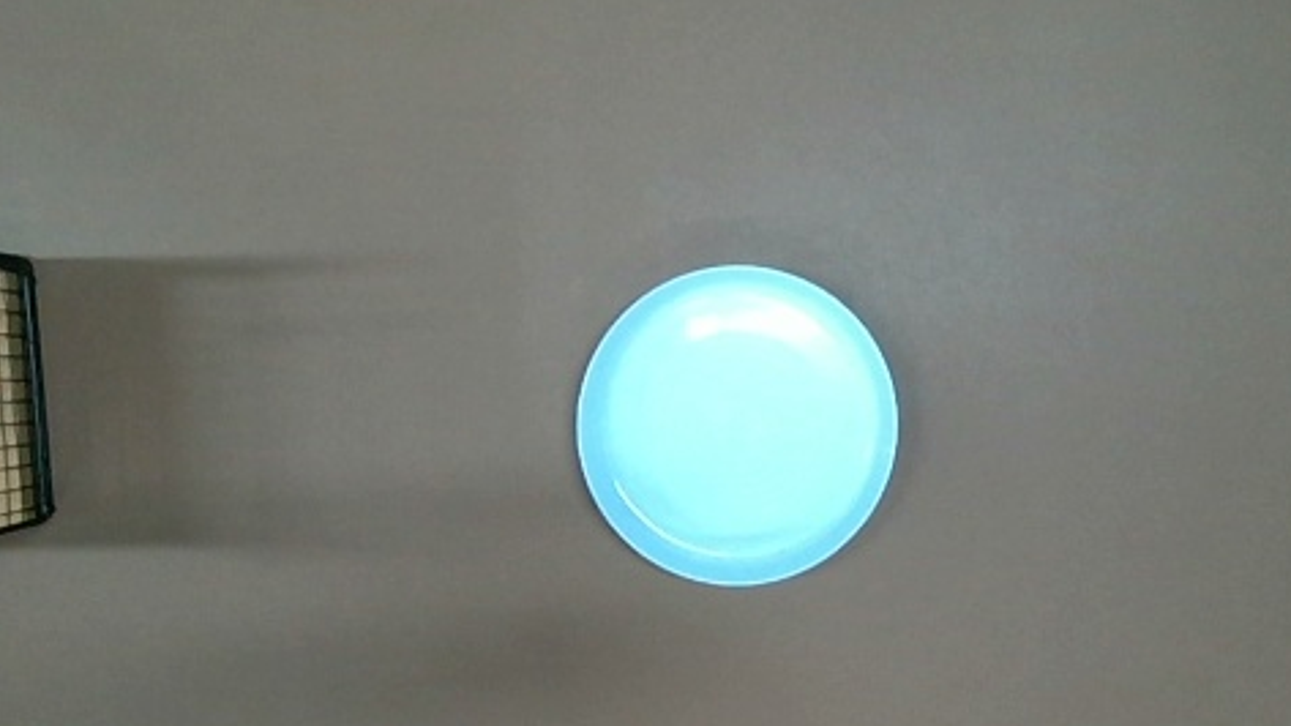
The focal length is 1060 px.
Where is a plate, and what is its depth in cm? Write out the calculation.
Position in the image: (738, 405)
Edge pixels: (577, 425), (896, 425)
Apparent size = 896 - 577 = 319 px
Real size ≈ 18.3 cm
Distance = focal length × real size / apparent size = 1060 × 18.3 / 319 = 60.8 cm
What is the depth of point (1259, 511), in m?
0.615
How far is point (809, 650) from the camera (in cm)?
63.3
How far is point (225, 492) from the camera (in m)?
0.630
